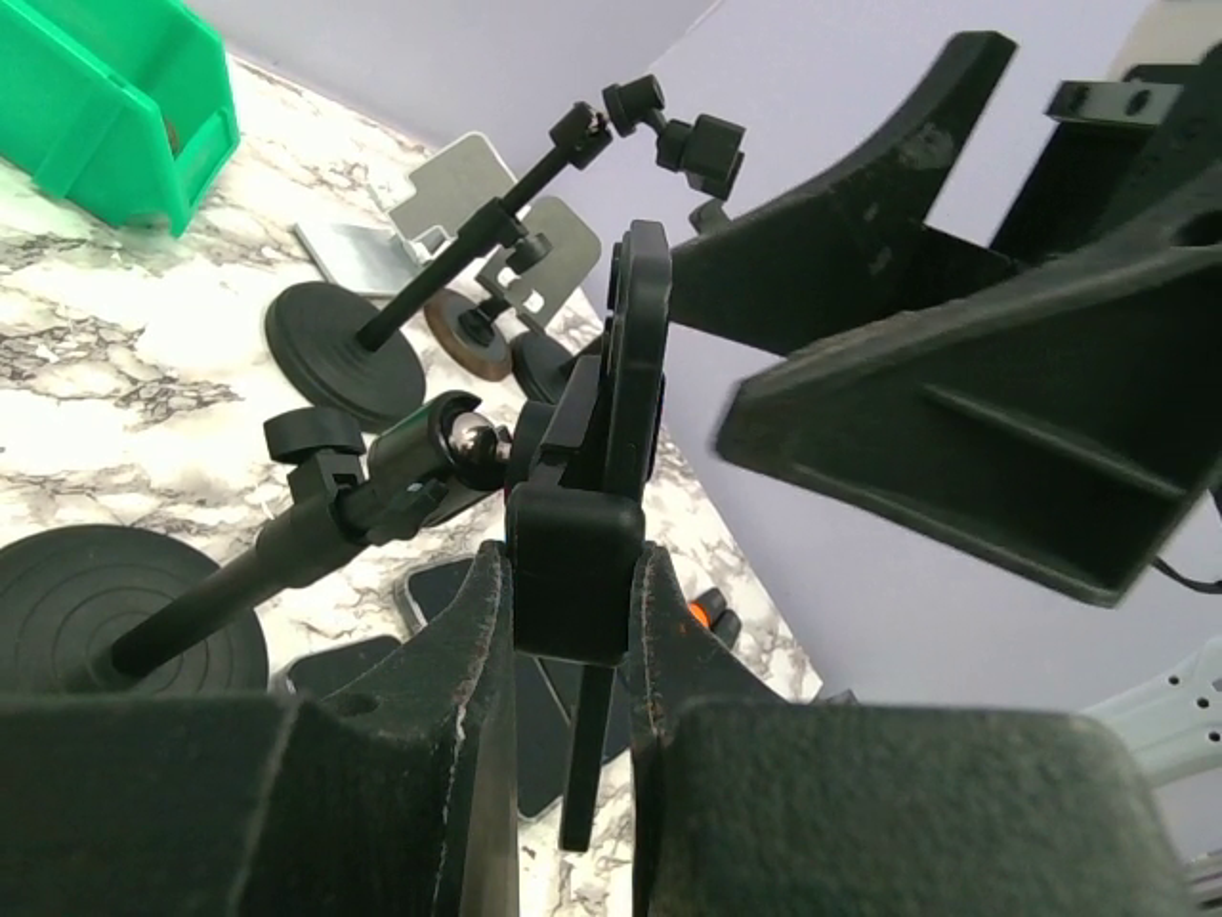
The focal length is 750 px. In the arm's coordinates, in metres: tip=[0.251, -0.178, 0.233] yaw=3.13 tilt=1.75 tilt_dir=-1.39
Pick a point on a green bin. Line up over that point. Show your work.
Green bin: at (117, 100)
Spot straight below the gripper: (583, 562)
Error right in the image ≈ -0.184 m
Error up in the image ≈ 0.269 m
Image right, in the arm's axes = (cos(yaw), sin(yaw)) = (cos(3.13), sin(3.13)) = (-1.000, 0.012)
Image up, in the arm's axes = (-sin(yaw), cos(yaw)) = (-0.012, -1.000)
Move = error right × image right + error up × image up = -0.184 × (-1.000, 0.012) + 0.269 × (-0.012, -1.000) = (0.181, -0.271) m
Target = tip + move = (0.251, -0.178) + (0.181, -0.271) = (0.432, -0.449) m
Length of the move = √(0.181² + (-0.271)²) = 0.326 m
Lined up to begin with (within 0.02 m)? 0.326 ≥ 0.02, so no
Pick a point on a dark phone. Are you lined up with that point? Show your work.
Dark phone: at (426, 593)
Spot straight below the gripper: (583, 562)
Error right in the image ≈ 0.076 m, ignoring height (the point only appears left of the landing spot because of the viewpoint)
Error up in the image ≈ 0.187 m, ignoring height (the point only appears below the landing spot because of the viewpoint)
Image right, in the arm's axes = (cos(yaw), sin(yaw)) = (cos(3.13), sin(3.13)) = (-1.000, 0.012)
Image up, in the arm's axes = (-sin(yaw), cos(yaw)) = (-0.012, -1.000)
Move = error right × image right + error up × image up = 0.076 × (-1.000, 0.012) + 0.187 × (-0.012, -1.000) = (-0.078, -0.186) m
Target = tip + move = (0.251, -0.178) + (-0.078, -0.186) = (0.173, -0.364) m
Length of the move = √((-0.078)² + (-0.186)²) = 0.202 m
Lined up (within 0.02 m)? 0.202 ≥ 0.02, so no
